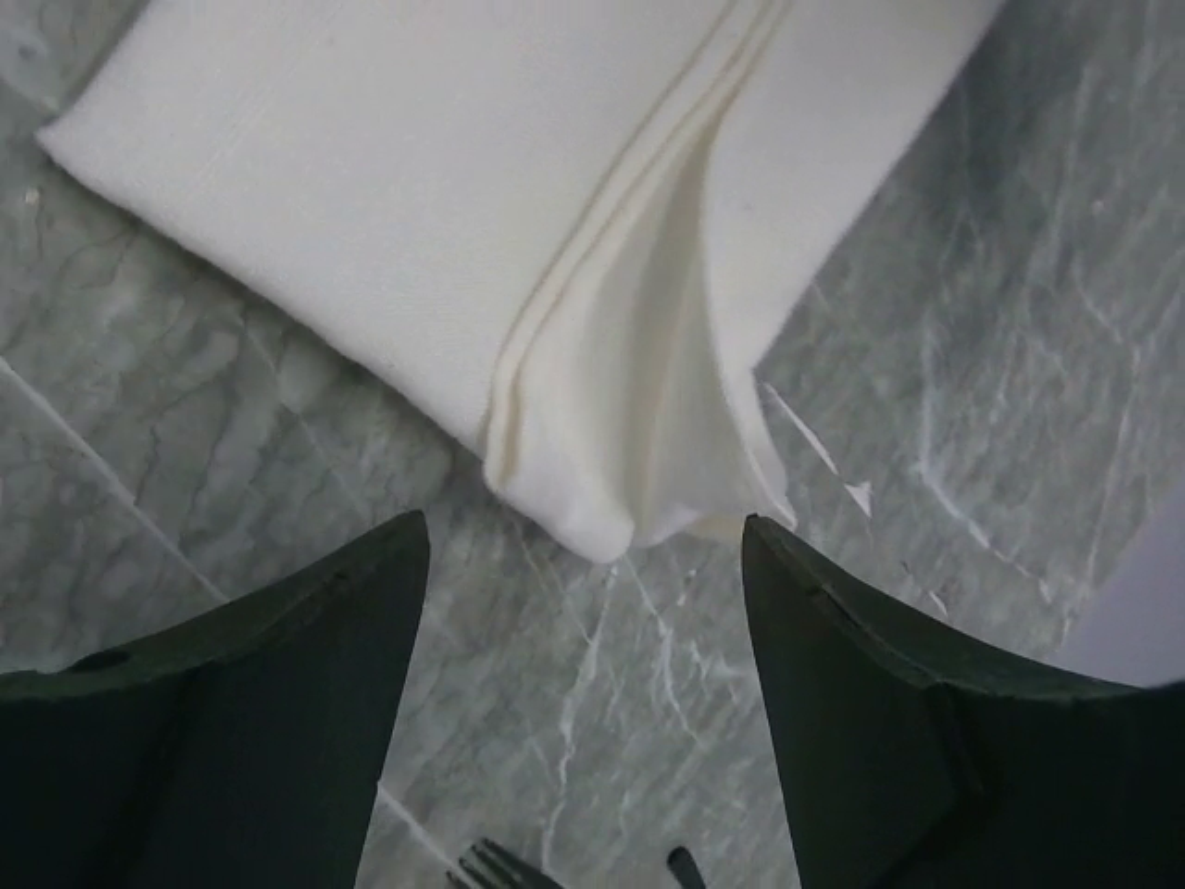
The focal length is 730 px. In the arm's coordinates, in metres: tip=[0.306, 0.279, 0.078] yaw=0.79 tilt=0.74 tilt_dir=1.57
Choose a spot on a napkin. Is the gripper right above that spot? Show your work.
Napkin: pixel (621, 445)
Where the gripper would land: (488, 455)
Offset right in the image ~ 0.041 m
Offset up in the image ~ -0.007 m
Image right, in the arm's axes = (cos(yaw), sin(yaw)) = (cos(0.79), sin(0.79)) = (0.704, 0.710)
Image up, in the arm's axes = (-sin(yaw), cos(yaw)) = (-0.710, 0.704)
Move = offset right * image right + offset up * image up = 0.041 * (0.704, 0.710) + (-0.007) * (-0.710, 0.704) = (0.034, 0.024) m
New position = tip + move = (0.306, 0.279) + (0.034, 0.024) = (0.340, 0.303) m
Length of the move = sqrt(0.034**2 + 0.024**2) = 0.042 m
Lined up (within 0.02 m)? 0.042 >= 0.02, so no
